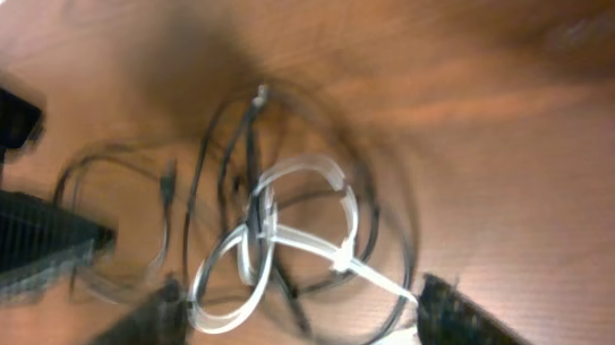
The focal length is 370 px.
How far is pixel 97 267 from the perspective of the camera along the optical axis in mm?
449

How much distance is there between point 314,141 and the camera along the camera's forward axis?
297 mm

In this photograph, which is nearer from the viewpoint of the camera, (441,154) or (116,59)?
(441,154)

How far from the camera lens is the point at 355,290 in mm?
275

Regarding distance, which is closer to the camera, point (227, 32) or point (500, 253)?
point (500, 253)

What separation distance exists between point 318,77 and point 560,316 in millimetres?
225

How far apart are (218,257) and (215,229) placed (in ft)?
0.088

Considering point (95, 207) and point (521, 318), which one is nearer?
point (521, 318)

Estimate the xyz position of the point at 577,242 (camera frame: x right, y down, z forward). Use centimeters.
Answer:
(15.1, 3.9, 20.8)

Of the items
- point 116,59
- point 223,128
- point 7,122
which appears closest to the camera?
point 7,122

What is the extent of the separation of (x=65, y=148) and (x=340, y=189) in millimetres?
422

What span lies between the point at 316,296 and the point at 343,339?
3.8 centimetres

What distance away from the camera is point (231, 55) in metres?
0.345

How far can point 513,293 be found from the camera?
8.77 inches

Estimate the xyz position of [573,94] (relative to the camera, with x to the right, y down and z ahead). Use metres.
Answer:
(0.151, -0.044, 0.212)

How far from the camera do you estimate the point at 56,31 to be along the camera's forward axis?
1.703 feet

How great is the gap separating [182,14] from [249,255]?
25.9 centimetres

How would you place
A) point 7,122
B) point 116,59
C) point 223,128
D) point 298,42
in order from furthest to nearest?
point 116,59, point 223,128, point 298,42, point 7,122

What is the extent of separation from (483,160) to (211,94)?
0.815 ft

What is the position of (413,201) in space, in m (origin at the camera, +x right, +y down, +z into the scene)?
(0.073, 0.020, 0.255)

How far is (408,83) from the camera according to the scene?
260mm

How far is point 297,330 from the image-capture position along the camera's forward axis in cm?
29.9

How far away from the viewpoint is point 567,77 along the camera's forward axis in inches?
8.40
